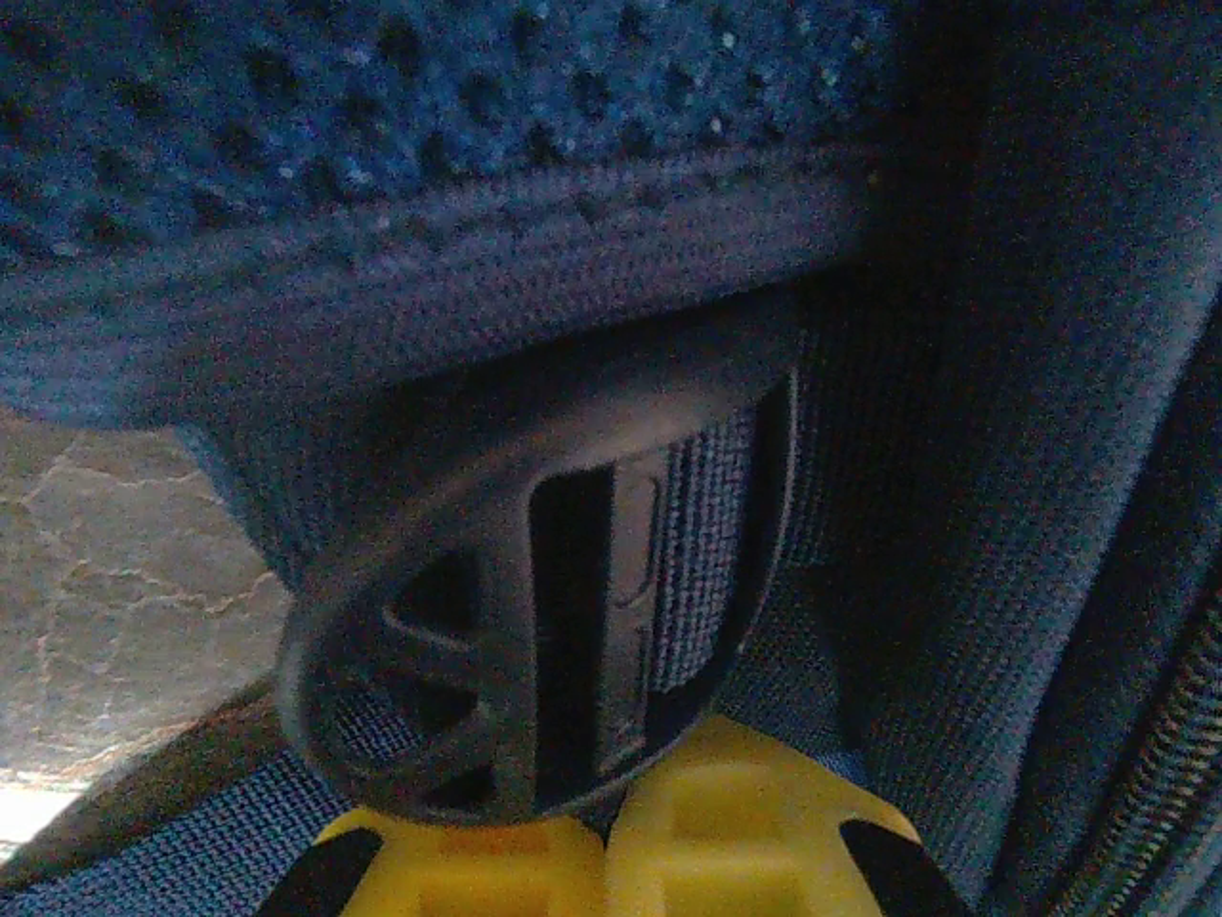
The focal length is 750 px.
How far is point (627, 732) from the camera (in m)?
0.066
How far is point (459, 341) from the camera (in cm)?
5.3
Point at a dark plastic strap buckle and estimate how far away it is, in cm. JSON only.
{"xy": [499, 763], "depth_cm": 6.1}
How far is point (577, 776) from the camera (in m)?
0.066
